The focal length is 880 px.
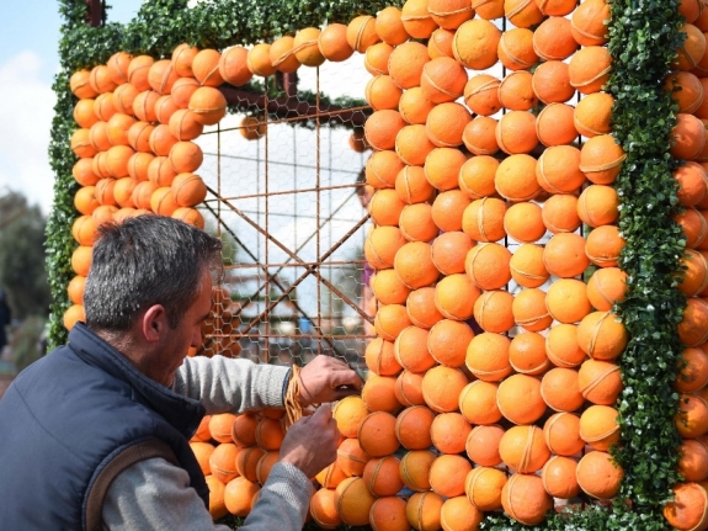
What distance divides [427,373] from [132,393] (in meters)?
2.19

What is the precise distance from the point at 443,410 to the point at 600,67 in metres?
1.65

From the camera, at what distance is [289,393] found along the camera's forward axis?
3394 mm

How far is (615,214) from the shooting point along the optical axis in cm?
362

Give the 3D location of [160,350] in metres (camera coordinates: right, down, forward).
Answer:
(-0.47, 0.21, 2.16)

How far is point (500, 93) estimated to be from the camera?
13.0 ft

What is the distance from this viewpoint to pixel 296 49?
4.75m

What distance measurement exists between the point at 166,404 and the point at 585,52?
244 centimetres

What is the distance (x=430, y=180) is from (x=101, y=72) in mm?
2680

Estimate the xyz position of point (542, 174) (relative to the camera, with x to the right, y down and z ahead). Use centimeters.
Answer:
(81, -39, 376)

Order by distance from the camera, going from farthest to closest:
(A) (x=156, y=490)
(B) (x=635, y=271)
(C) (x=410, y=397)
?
(C) (x=410, y=397) → (B) (x=635, y=271) → (A) (x=156, y=490)

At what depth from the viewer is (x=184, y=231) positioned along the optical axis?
220 centimetres

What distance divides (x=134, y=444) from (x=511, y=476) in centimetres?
240

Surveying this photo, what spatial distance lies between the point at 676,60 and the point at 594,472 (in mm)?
1725

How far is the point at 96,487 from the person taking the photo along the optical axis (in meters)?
1.88

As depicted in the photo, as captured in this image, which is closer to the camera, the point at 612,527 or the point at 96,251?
the point at 96,251

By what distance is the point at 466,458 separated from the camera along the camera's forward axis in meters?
4.04

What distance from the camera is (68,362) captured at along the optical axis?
2101 millimetres

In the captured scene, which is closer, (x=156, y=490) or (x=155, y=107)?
(x=156, y=490)

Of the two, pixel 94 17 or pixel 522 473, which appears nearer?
pixel 522 473

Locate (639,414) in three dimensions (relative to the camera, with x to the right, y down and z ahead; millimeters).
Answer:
(1136, 593, 3487)

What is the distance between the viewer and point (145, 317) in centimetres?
210

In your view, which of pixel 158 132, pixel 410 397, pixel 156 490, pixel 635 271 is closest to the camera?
pixel 156 490
